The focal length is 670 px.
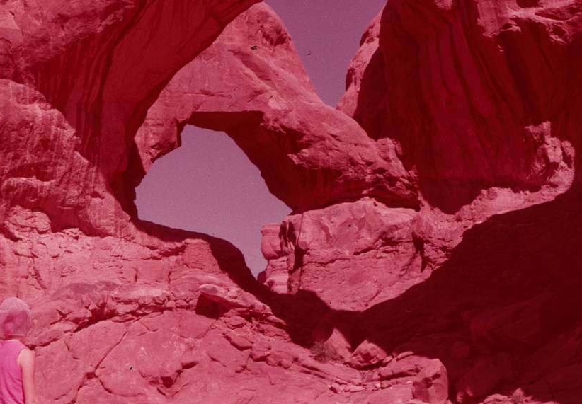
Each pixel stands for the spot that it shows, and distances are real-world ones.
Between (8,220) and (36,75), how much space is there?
9.14 ft

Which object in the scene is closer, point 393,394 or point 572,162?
point 393,394

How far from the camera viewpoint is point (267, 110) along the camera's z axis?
19.7 metres

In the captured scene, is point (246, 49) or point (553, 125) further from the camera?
point (246, 49)

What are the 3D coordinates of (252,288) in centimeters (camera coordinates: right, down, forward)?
(-89, 199, 1531)

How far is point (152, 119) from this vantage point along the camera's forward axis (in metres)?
18.1

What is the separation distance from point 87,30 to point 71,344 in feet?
19.2

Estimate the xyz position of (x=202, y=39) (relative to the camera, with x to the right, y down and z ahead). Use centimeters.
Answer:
(-187, -343, 1411)

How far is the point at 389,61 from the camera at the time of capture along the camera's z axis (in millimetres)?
20568

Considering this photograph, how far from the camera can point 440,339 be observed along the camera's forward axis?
45.1ft

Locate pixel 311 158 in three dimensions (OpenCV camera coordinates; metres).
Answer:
(0.62, -1.30, 19.81)

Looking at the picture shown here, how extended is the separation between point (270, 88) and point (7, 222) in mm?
9855

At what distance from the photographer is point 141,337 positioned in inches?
487

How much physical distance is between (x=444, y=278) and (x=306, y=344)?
12.8ft

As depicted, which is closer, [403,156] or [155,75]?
[155,75]

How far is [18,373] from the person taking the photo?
4.27 meters

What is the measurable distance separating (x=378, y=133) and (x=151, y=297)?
420 inches

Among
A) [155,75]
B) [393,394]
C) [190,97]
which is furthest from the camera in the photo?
[190,97]

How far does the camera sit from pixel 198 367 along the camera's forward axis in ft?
40.6

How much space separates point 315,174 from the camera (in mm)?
20062

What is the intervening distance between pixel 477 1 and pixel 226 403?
11.9 metres

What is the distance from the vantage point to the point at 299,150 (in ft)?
65.3

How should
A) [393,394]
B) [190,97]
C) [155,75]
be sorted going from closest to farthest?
[393,394]
[155,75]
[190,97]
